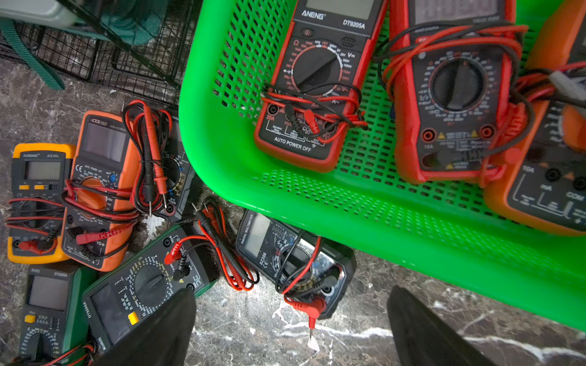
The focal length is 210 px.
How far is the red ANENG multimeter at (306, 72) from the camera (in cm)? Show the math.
Physical size ~ 8.2 cm
Edge pixels: (276, 65), (359, 87)
Size in the image = sqrt((359 - 276)**2 + (87 - 65)**2) = 86 px
Distance from the camera = focal length * physical size / size in the image = 210 * 8.2 / 86 = 20.0 cm
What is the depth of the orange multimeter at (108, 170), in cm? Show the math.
Physical size ~ 16.7 cm
Edge pixels: (87, 265), (120, 117)
Size in the image = sqrt((120 - 87)**2 + (265 - 117)**2) = 152 px
Distance from the camera = focal length * physical size / size in the image = 210 * 16.7 / 152 = 23.1 cm
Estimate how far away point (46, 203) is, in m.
0.251
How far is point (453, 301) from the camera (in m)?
0.205
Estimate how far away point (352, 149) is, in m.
0.222
